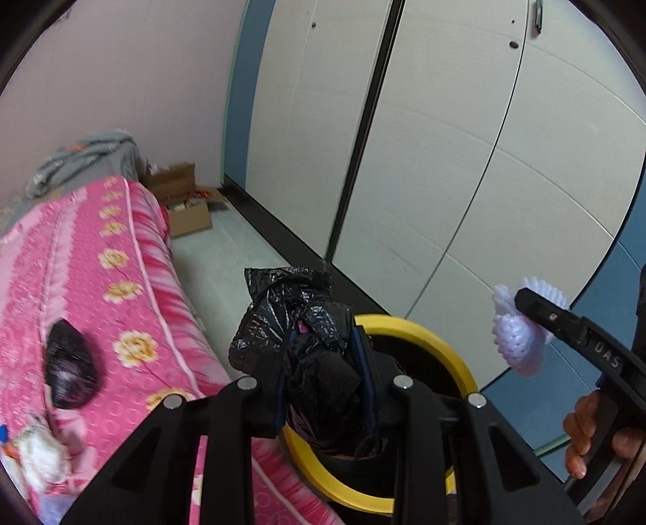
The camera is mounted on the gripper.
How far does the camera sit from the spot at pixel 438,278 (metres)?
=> Maybe 0.654 m.
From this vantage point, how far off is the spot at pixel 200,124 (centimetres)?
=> 121.9 cm or so.
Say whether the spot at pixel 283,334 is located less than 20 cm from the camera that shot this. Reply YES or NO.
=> YES.
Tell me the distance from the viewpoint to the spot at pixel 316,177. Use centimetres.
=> Maybe 89.2 cm.
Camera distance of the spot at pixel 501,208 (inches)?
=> Maybe 17.9 in.
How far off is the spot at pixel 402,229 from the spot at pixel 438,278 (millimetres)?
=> About 178 mm, straight-line.
